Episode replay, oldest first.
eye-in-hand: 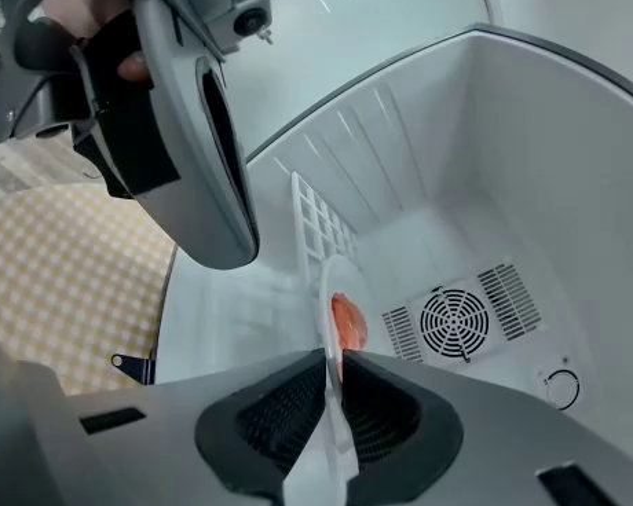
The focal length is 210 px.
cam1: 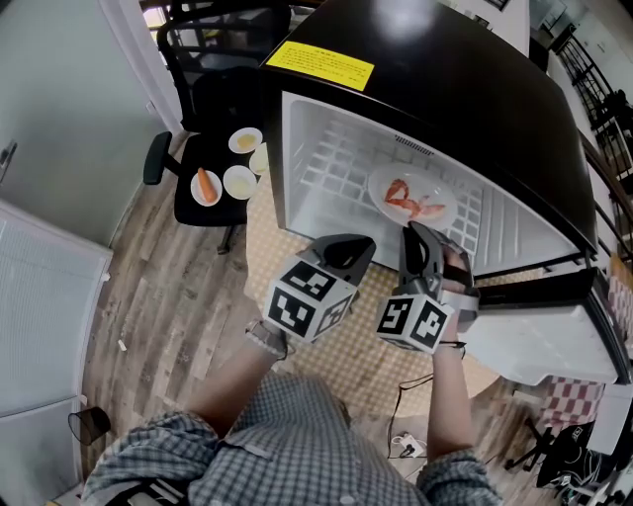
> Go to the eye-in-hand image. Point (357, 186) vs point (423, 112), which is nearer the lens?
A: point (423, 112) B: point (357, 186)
A: point (423, 112)
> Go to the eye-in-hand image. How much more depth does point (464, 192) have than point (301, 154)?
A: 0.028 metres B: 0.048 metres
B: 0.048 metres
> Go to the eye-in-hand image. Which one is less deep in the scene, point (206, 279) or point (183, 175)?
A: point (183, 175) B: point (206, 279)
A: point (183, 175)
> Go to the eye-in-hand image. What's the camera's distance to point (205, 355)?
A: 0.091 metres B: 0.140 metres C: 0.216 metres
C: 0.216 metres
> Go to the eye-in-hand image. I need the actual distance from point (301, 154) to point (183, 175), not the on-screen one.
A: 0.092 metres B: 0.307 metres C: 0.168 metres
C: 0.168 metres
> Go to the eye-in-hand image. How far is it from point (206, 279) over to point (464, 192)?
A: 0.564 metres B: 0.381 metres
B: 0.381 metres
